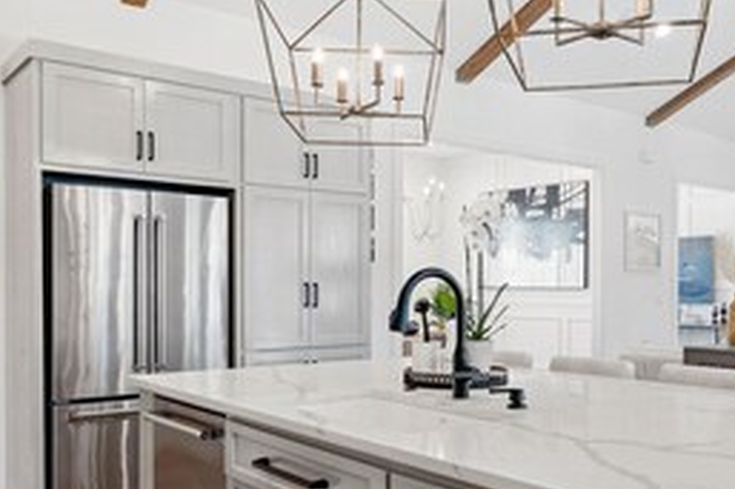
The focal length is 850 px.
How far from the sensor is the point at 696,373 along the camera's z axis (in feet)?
9.50

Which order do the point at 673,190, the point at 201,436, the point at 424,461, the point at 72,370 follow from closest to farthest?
the point at 424,461 < the point at 201,436 < the point at 72,370 < the point at 673,190

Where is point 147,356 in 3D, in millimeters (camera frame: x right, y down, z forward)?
(-1081, 584, 4509)

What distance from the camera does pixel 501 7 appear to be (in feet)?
20.6

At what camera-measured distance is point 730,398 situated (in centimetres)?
230

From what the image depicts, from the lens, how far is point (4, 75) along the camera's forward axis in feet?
15.7

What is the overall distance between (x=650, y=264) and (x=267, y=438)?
6552 mm

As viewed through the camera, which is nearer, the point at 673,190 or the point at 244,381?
the point at 244,381

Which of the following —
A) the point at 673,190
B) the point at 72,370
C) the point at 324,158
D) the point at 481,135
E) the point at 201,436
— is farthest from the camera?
the point at 673,190

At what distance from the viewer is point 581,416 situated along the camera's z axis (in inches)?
81.3

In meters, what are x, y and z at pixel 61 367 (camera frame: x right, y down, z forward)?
(-1.43, 0.61, 4.32)

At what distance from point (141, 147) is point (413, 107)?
248 centimetres

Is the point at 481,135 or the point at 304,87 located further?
the point at 481,135

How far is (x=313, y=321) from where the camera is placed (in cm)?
505

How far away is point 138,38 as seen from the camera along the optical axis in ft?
17.1

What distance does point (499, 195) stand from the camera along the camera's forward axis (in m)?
9.45

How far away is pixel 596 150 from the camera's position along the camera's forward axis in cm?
765

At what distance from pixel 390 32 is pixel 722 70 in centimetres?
326

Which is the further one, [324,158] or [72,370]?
[324,158]

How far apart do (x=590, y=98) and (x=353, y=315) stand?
141 inches

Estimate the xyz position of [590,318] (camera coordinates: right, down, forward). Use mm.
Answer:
(2202, 733, 8015)

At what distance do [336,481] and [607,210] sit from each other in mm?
6278

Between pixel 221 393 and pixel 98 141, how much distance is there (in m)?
2.25
